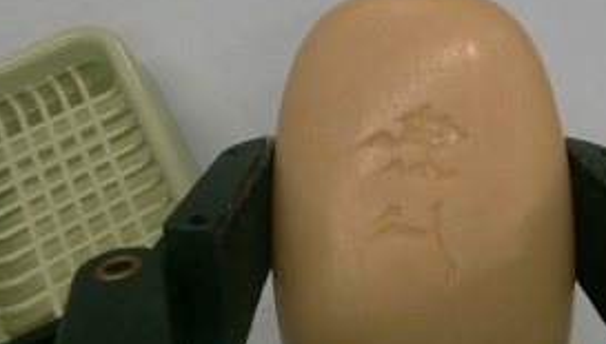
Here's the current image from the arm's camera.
camera proximity the pale green soap dish located at (49,172) vs the peach soap bar located at (425,200) = peach soap bar
front-most of the surface at (556,21), the surface at (371,340) = surface at (371,340)
the surface at (462,280) z distance from camera (cm) = 7.3
closer to viewer the surface at (163,21) vs the surface at (524,129) = surface at (524,129)
camera proximity the surface at (593,16) vs the surface at (354,187) = surface at (354,187)
the surface at (354,187) distance from the peach soap bar located at (425,200) (cm) = 1.2
the pale green soap dish located at (49,172)–the surface at (163,21) distance (cm) = 9.2
